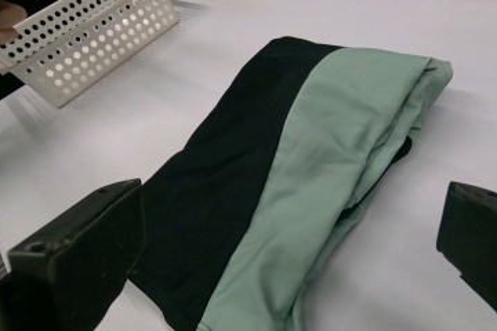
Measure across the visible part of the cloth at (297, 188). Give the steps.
Actual size: about 14.5 cm
Opposite edges: (197, 128), (356, 223)
Apparent size = sqrt((356 - 197)^2 + (223 - 128)^2) = 185 px
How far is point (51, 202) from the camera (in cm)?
30.8
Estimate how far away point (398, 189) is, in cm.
21.3
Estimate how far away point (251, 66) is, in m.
0.26
